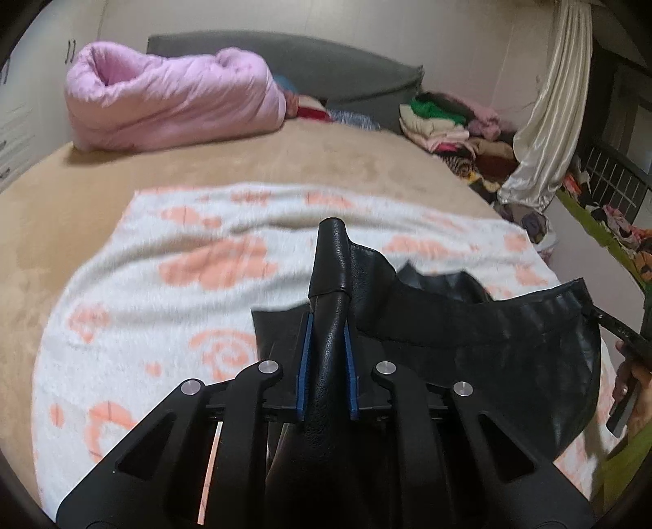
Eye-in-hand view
> the tan bed seen at (244, 162) or point (373, 49) nearer to camera
Answer in a sentence.
I'd say the tan bed seen at (244, 162).
> Which is at a greater distance from the camera, the rolled pink duvet seen at (171, 101) or point (494, 219)? Tell me briefly.
Point (494, 219).
> What depth would a depth sensor at the camera report for point (210, 171)? Tell me briefly.
Estimated at 51 cm.
